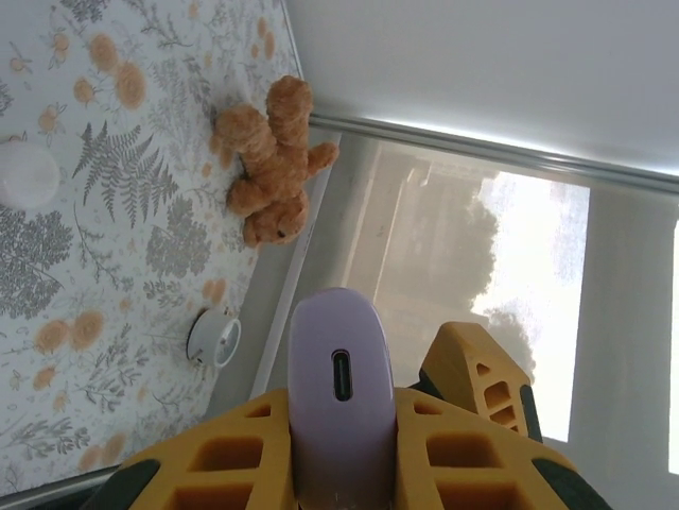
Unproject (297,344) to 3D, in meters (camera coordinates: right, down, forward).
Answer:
(-0.007, 0.017, 0.077)

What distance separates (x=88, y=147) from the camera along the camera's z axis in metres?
0.359

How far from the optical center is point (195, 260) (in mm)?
587

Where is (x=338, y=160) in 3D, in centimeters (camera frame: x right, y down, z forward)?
(1.0, -22.7, 101.0)

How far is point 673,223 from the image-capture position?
2.855 feet

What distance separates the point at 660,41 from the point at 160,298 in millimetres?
804

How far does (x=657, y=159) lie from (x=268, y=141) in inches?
31.10

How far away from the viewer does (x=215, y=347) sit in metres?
0.613

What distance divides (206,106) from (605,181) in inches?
32.45

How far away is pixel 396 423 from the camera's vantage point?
7.4 cm

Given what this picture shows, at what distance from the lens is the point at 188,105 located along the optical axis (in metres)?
0.488

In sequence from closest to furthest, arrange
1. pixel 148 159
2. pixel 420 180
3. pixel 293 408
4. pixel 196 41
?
pixel 293 408, pixel 148 159, pixel 196 41, pixel 420 180

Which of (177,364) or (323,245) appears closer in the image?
(177,364)

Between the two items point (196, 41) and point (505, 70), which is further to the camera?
point (505, 70)

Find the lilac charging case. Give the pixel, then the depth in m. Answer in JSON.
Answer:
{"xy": [340, 361], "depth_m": 0.077}

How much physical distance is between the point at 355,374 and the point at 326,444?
13 millimetres

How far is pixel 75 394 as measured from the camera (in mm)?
413

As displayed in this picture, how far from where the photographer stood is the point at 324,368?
0.075 metres
